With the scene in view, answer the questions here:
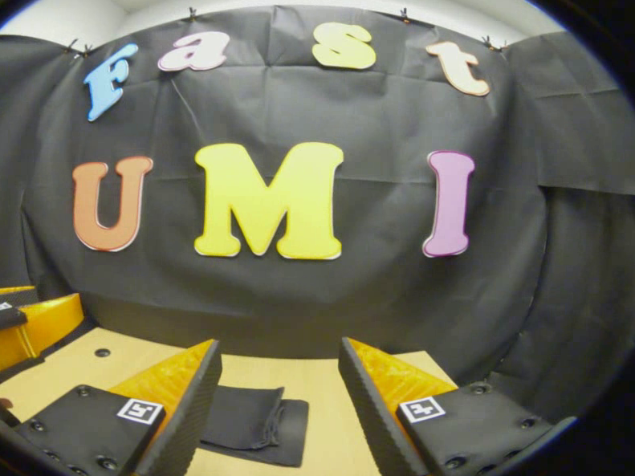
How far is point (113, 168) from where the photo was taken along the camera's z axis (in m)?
0.519

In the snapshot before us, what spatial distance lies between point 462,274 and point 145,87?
1139 millimetres

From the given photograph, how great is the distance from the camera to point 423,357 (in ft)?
2.220

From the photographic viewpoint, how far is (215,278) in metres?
0.581

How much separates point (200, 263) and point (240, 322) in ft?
0.667

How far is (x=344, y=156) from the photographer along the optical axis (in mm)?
597

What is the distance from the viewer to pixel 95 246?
0.516 meters

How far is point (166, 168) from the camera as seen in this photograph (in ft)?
1.836

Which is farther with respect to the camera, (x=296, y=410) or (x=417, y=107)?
(x=417, y=107)

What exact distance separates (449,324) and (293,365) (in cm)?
50.0

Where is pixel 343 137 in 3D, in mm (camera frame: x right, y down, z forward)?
(71, -281, 597)

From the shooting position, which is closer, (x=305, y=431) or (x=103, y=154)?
(x=305, y=431)

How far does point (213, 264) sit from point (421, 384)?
1.877 ft

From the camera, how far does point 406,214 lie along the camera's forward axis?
24.20 inches

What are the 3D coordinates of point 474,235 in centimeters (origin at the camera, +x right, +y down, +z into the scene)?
(47.0, -0.9, 66.5)

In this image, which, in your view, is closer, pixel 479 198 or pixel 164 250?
pixel 164 250

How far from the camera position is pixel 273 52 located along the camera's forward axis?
565 mm
